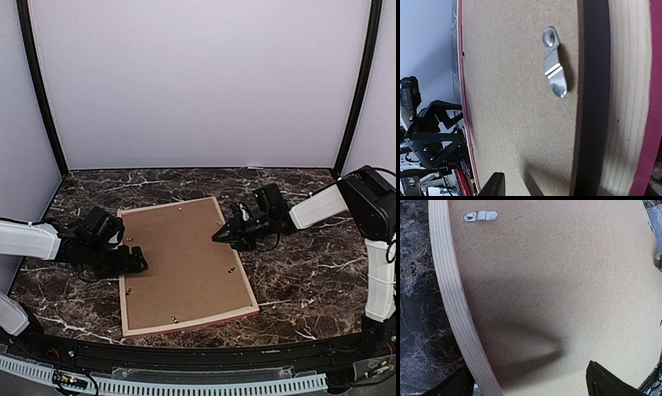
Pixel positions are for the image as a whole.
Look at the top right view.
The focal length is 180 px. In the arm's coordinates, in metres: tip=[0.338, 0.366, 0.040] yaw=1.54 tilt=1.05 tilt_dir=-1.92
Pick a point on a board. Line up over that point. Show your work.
Board: at (509, 65)
Going straight down, the gripper lands at: (540, 177)
Gap right in the picture ≈ -0.041 m
Gap up in the picture ≈ 0.061 m
Picture right, in the arm's axes = (cos(yaw), sin(yaw)) = (cos(1.54), sin(1.54)) = (0.031, 1.000)
Picture up, in the arm's axes = (-sin(yaw), cos(yaw)) = (-1.000, 0.031)
Move = gap right × picture right + gap up × picture up = -0.041 × (0.031, 1.000) + 0.061 × (-1.000, 0.031) = (-0.062, -0.039) m
Goal = tip + move = (0.338, 0.366) + (-0.062, -0.039) = (0.276, 0.327) m
Length of the move = √((-0.062)² + (-0.039)²) = 0.073 m
Lined up before the move (within 0.02 m)? 0.073 ≥ 0.02, so no
